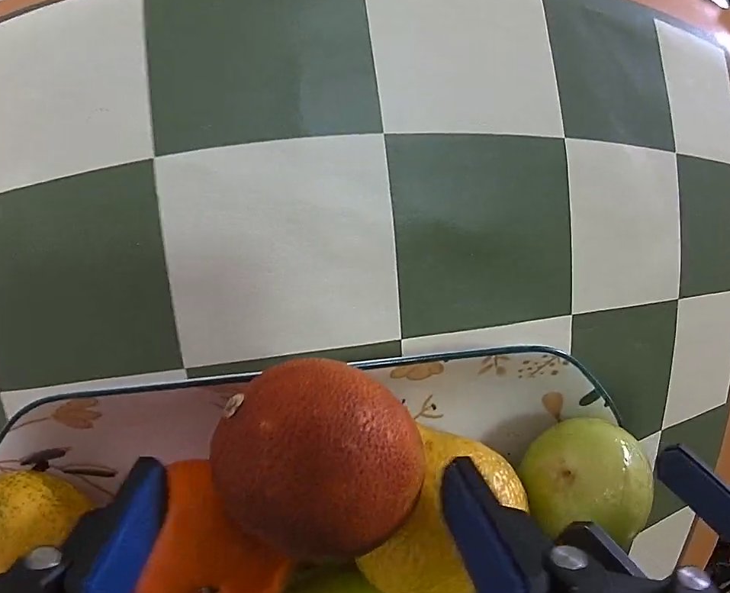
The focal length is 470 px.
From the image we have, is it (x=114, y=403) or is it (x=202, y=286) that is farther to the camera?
(x=202, y=286)

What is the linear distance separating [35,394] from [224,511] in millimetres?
90

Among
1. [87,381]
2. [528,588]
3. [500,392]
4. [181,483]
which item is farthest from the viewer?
[500,392]

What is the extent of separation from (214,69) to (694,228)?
0.235 meters

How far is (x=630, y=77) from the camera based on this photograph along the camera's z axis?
0.178 m

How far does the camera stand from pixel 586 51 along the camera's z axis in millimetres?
171

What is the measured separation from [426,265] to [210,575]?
12.5cm

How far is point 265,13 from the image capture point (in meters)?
0.139

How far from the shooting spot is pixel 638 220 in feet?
0.623

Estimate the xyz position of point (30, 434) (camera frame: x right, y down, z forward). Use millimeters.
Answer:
(-110, 44, 121)

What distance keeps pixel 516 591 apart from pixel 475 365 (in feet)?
0.294

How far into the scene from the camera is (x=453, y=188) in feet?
0.544

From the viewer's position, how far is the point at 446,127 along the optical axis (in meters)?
0.161

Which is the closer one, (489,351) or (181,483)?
(181,483)

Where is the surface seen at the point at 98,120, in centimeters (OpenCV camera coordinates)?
(-8.7, -6.2, 13.2)

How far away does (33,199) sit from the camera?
0.427 feet

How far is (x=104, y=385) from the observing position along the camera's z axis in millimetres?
147

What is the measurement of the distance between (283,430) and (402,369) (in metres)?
0.057

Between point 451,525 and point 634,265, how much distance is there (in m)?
0.155

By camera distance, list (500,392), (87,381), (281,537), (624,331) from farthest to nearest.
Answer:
(624,331) → (500,392) → (87,381) → (281,537)

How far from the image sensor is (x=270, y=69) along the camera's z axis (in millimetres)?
144

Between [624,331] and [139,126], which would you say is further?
[624,331]

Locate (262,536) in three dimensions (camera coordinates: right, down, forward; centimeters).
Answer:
(-2.3, 5.7, 9.9)
